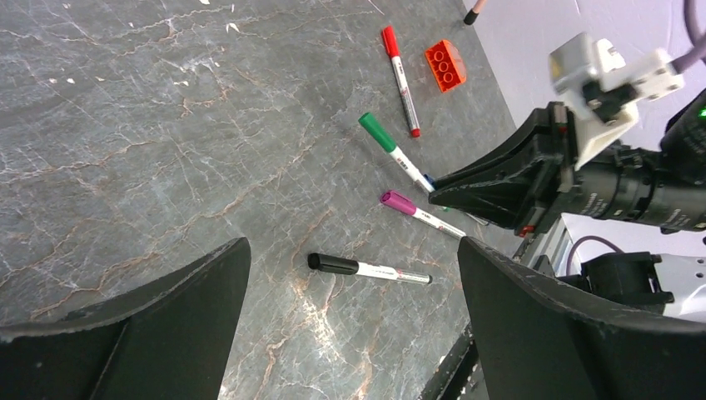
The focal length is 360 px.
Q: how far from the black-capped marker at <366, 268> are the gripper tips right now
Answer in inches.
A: 5.6 inches
